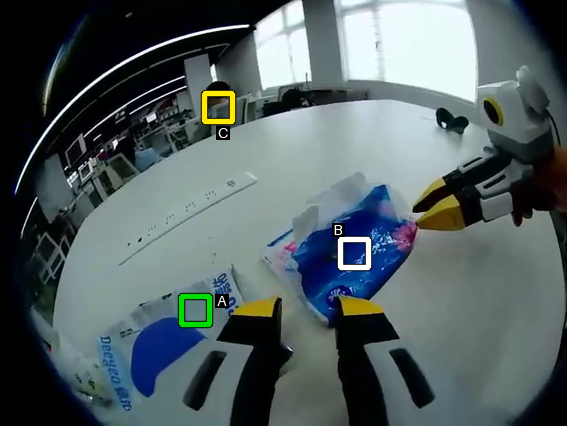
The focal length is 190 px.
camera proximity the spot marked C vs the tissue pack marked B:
the tissue pack marked B
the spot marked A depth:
5.4 inches
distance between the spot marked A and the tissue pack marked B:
6.1 inches
